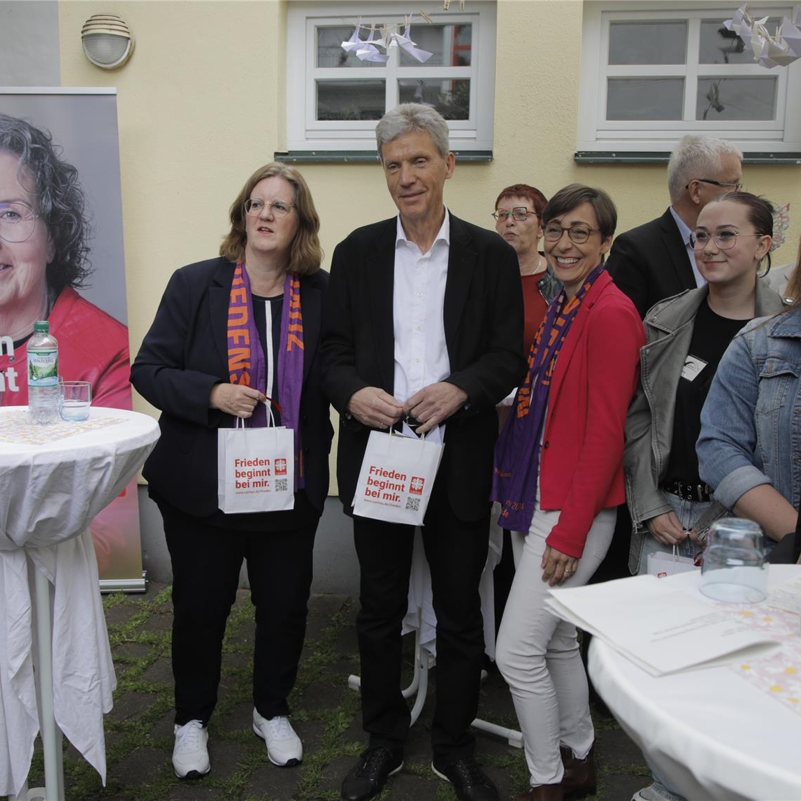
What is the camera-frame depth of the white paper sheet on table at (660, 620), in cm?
120.5
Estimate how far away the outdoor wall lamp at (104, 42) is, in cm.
408.6
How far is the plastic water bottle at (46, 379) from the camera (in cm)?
241.0
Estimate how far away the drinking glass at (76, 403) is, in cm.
249.8
